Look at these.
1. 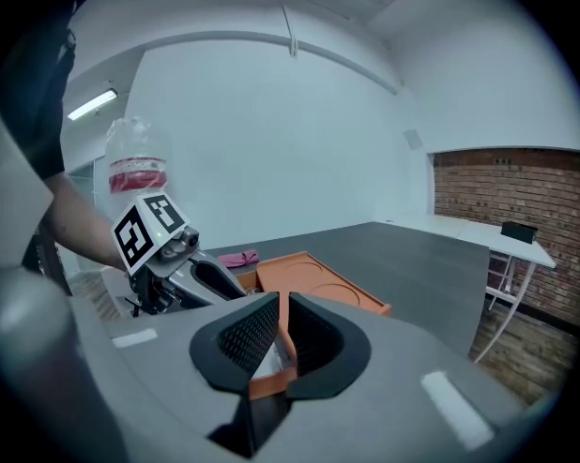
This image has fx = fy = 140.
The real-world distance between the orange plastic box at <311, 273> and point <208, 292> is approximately 19 centimetres.
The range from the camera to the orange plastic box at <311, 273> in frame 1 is 28 centimetres.
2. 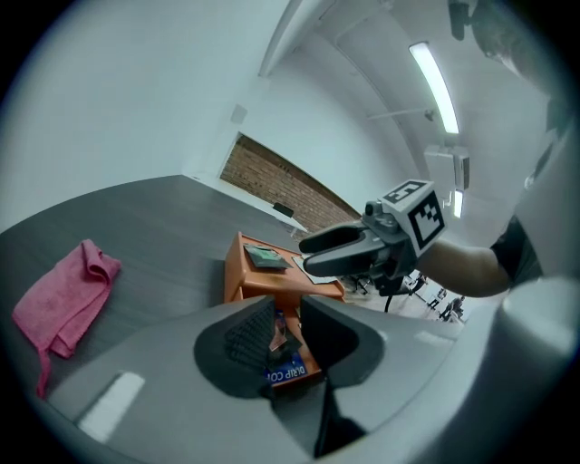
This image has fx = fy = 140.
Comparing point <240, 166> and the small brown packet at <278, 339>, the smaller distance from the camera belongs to the small brown packet at <278, 339>.
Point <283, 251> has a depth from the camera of 34 centimetres.
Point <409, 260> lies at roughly 13 centimetres from the camera.
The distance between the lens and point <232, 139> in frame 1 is 59 centimetres.
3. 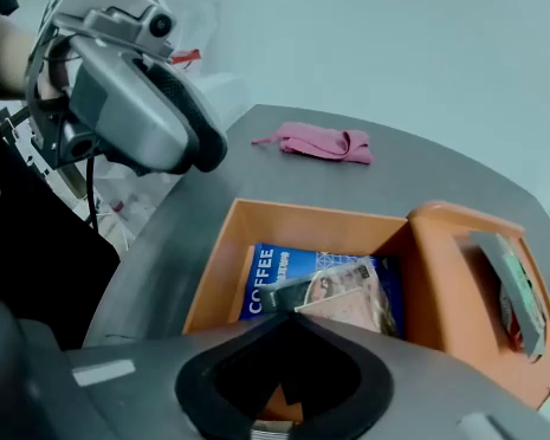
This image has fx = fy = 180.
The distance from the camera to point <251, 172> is 24 centimetres.
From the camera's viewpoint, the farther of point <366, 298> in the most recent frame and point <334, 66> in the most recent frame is point <334, 66> in the most recent frame.
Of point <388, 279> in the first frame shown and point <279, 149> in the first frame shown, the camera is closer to point <388, 279> in the first frame shown.
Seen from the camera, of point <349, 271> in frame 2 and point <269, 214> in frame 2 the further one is point <269, 214> in frame 2.
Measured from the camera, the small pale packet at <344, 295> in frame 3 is 11 centimetres away.
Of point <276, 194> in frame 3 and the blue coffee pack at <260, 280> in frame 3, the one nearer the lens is the blue coffee pack at <260, 280> in frame 3.
